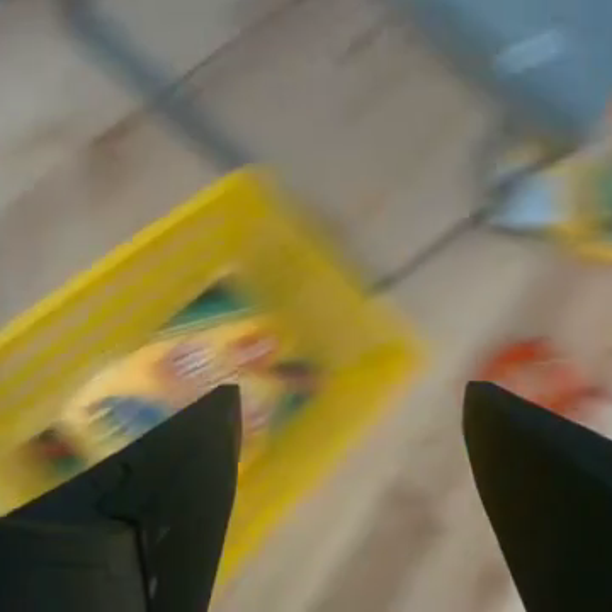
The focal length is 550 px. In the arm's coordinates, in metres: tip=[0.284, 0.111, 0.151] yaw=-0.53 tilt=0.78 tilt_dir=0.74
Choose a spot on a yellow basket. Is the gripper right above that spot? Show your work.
Yellow basket: at (232, 235)
Where the gripper would land: (237, 480)
Offset right in the picture ≈ -0.013 m
Offset up in the picture ≈ 0.105 m
Picture right, in the arm's axes = (cos(yaw), sin(yaw)) = (cos(-0.53), sin(-0.53)) = (0.863, -0.506)
Picture up, in the arm's axes = (-sin(yaw), cos(yaw)) = (0.506, 0.863)
Move = offset right × picture right + offset up × picture up = -0.013 × (0.863, -0.506) + 0.105 × (0.506, 0.863) = (0.042, 0.097) m
New position = tip + move = (0.284, 0.111) + (0.042, 0.097) = (0.326, 0.208) m
Length of the move = √(0.042² + 0.097²) = 0.106 m
Lined up (within 0.02 m)? 0.106 ≥ 0.02, so no
